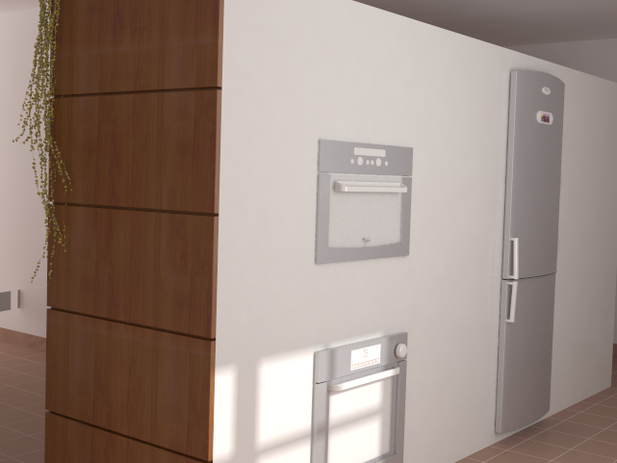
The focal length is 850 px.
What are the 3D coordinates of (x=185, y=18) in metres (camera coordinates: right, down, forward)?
(-0.40, -0.69, 2.78)

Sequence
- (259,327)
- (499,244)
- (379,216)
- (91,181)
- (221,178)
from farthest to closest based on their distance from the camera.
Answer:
(499,244) > (379,216) > (91,181) > (259,327) > (221,178)

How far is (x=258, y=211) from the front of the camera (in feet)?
9.45

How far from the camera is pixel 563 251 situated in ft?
16.0

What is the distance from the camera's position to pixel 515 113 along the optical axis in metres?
4.21

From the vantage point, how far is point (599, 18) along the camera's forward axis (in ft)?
19.1

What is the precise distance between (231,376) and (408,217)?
114 cm

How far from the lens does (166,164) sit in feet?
9.40

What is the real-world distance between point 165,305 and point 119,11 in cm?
103

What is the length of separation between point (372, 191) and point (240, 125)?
0.70 m

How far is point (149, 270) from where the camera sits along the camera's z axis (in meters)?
2.93

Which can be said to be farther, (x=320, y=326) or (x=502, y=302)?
(x=502, y=302)

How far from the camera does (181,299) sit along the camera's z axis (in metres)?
2.84

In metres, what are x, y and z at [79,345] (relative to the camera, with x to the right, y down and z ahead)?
(-0.84, 0.42, 3.20)

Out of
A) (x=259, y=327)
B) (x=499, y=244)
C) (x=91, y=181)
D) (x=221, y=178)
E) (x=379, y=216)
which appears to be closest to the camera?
(x=221, y=178)

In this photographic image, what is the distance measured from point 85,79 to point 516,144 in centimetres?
215

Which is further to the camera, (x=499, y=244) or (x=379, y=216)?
(x=499, y=244)

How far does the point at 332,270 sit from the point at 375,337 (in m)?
0.42

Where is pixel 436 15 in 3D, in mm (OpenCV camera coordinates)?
(903, -1521, 5970)

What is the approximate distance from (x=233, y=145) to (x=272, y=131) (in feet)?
0.64

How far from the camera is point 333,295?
323 cm

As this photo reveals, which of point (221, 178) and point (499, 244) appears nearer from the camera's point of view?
point (221, 178)

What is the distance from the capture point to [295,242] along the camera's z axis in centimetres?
303
